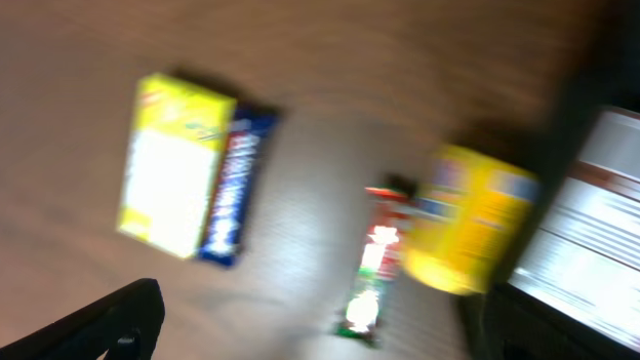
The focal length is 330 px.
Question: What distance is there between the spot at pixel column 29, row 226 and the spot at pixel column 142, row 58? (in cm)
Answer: The distance is about 25.9 centimeters.

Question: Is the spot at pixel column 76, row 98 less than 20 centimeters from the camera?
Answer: no

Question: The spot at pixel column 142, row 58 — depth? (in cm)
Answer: 31.0 centimeters or so.

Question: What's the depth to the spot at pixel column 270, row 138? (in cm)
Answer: Its depth is about 28.9 centimeters.

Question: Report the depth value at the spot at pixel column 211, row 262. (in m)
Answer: 0.329 meters or so.

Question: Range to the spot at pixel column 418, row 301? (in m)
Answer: Its depth is about 0.280 meters.

